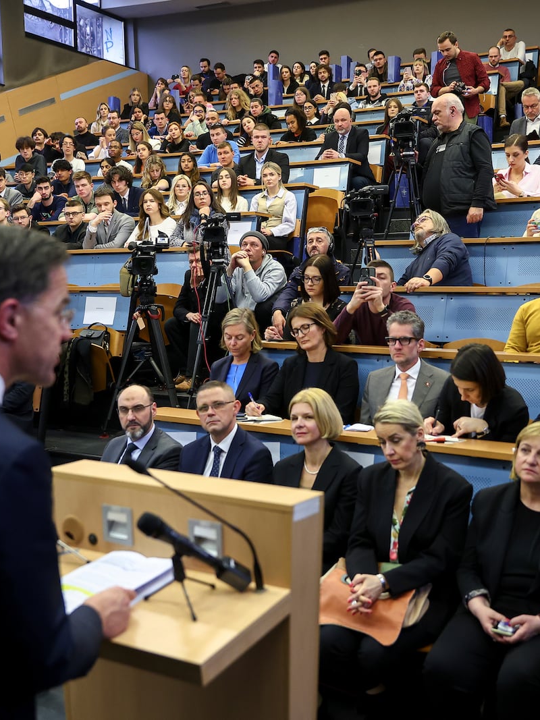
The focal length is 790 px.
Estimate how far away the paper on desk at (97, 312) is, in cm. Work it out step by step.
Opposite edges: (84, 310), (115, 310)
Physical span ~ 20.4 cm
Apparent span = 115 - 84 = 31 px
Depth = focal length * physical span / apparent span = 790 * 20.4 / 31 = 519.9 cm
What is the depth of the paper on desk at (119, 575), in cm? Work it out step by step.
Opposite edges: (61, 587), (172, 569)
Physical span ~ 19.2 cm
Apparent span = sqrt((172 - 61)**2 + (587 - 569)**2) = 112 px
Depth = focal length * physical span / apparent span = 790 * 19.2 / 112 = 135.4 cm
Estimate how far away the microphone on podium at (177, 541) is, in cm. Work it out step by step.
Opposite edges: (121, 462), (256, 552)
Physical span ~ 27.3 cm
Apparent span = sqrt((256 - 121)**2 + (552 - 462)**2) = 162 px
Depth = focal length * physical span / apparent span = 790 * 27.3 / 162 = 133.1 cm
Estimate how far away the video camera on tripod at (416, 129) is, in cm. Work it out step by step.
Opposite edges: (420, 115), (420, 162)
Physical span ~ 32.8 cm
Apparent span = 162 - 115 = 47 px
Depth = focal length * physical span / apparent span = 790 * 32.8 / 47 = 551.3 cm
